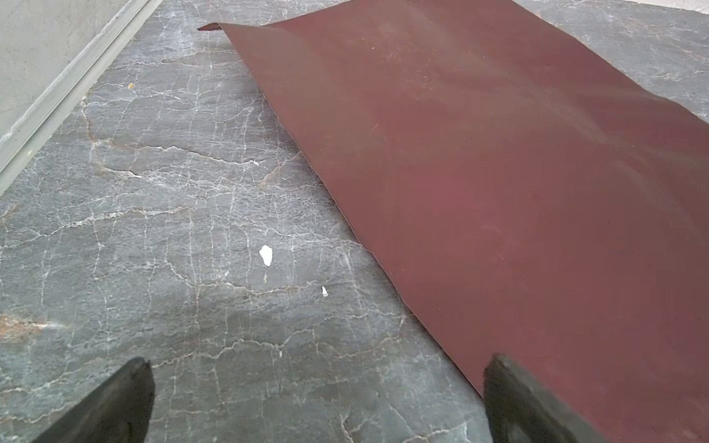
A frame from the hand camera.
true distance the spot at column 516, row 18 to the spot at column 659, row 339 (millimetres) ... 267
depth reading for the spot at column 516, row 18 (millimetres) ... 317
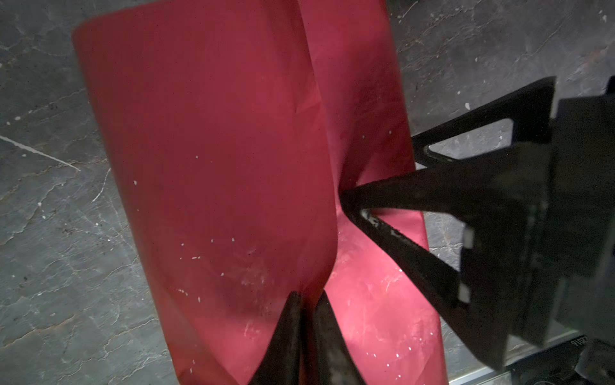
true distance the spot at column 358, row 173 to the spot at column 365, row 210 (millimetres) ... 20
depth reading for the spot at column 431, row 283 (millimetres) ... 84
